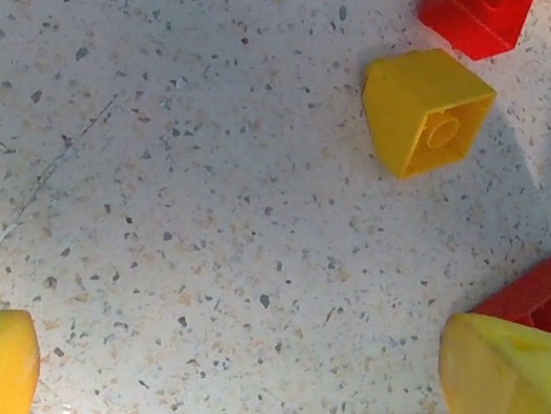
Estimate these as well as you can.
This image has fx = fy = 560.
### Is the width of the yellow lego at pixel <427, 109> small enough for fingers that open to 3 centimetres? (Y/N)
N

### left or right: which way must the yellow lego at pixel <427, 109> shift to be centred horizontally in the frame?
left

